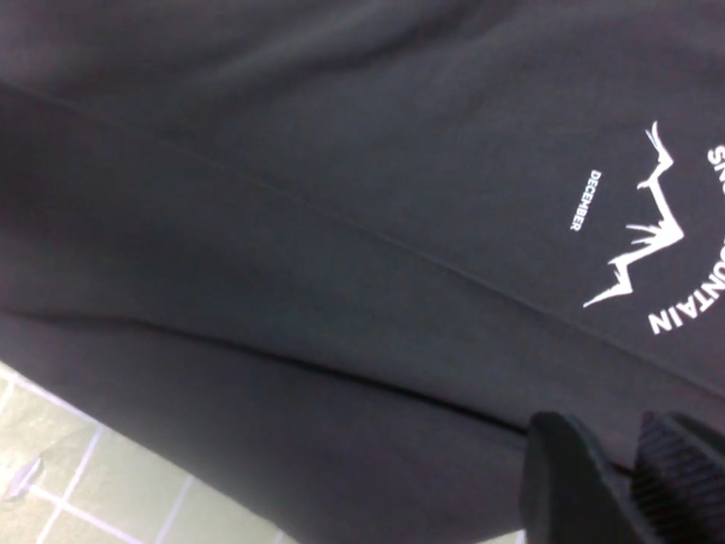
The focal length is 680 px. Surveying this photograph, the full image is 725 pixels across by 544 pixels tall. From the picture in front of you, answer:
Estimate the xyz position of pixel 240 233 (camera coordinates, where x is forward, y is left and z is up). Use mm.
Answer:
(329, 59, 18)

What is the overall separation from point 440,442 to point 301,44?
0.666 feet

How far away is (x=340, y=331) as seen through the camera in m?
0.32

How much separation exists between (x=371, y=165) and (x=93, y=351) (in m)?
0.16

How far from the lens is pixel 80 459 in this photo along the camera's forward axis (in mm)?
320

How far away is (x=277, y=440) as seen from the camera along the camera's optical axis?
316mm

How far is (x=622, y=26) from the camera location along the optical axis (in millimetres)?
335

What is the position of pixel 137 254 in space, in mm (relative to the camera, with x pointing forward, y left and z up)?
(330, 109, 9)

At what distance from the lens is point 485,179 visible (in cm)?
32.9

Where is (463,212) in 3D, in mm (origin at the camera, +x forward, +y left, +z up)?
(328, -48, 28)

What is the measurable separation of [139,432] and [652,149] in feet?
0.91

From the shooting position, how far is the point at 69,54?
1.130ft

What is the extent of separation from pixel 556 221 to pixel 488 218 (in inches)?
1.27

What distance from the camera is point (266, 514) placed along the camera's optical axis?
31.1 centimetres

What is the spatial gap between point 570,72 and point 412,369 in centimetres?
16.2

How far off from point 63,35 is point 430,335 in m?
0.24

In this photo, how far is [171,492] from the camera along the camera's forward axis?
0.32 meters

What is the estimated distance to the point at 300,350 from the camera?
1.050 ft
